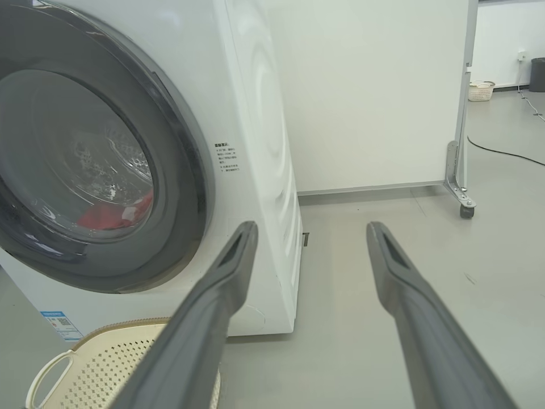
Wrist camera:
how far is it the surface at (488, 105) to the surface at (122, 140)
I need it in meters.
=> I'd say 2.708 meters.
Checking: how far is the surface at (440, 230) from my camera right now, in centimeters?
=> Around 87.2 centimeters.
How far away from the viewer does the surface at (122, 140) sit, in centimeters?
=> Maybe 50.4 centimeters.
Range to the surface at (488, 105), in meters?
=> I'd estimate 2.148 meters.
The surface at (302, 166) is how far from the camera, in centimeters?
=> About 104.6 centimeters.
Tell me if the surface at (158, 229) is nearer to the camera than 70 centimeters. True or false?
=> True
